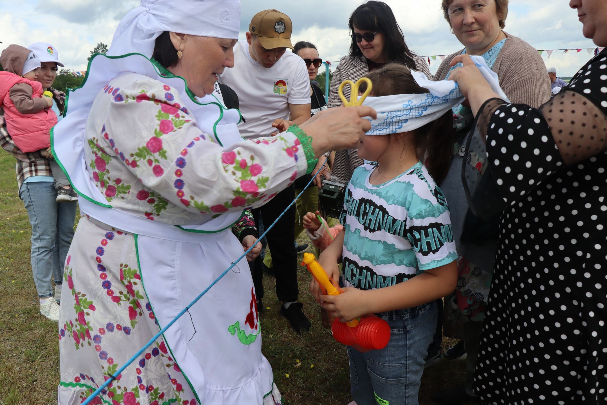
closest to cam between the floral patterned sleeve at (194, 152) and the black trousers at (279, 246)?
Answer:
floral patterned sleeve
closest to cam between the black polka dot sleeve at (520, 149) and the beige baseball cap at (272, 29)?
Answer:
black polka dot sleeve
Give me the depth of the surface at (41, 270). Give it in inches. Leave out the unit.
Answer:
116.3
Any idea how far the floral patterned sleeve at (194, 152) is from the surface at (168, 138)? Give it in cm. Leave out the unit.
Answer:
6.0
